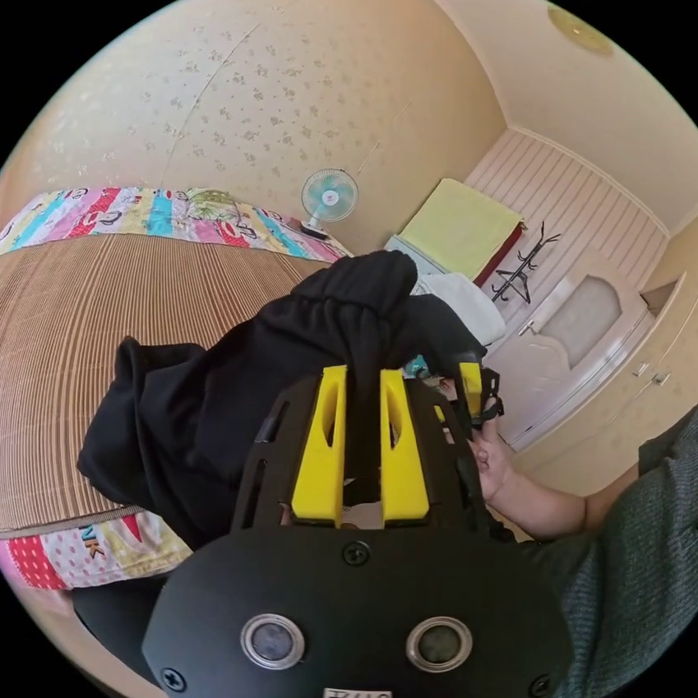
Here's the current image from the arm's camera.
Input: Please identify which of the spot at <542, 233> and the spot at <472, 177> is nearest the camera.
Output: the spot at <542, 233>
Input: Is the spot at <506, 277> less than 140 cm away from where the picture was taken? Write 1 for yes and 0 for no.
Output: 0
Input: What's the distance between the spot at <420, 238> and the spot at <508, 318>, in cm?
Output: 148 cm
Input: Distance, the spot at <409, 207> to the spot at <455, 196>, in cm?
Output: 60 cm
Input: How far is the spot at <420, 238> from me, looking through this camera, in cm?
Output: 269 cm
Input: Find the real distance, not the image one, between the spot at <542, 233> and the spot at <506, 277>. (Unit: cm)
Output: 78 cm
Input: For this image, determine the depth of the spot at <455, 196>. (Unit: cm)
Output: 238 cm
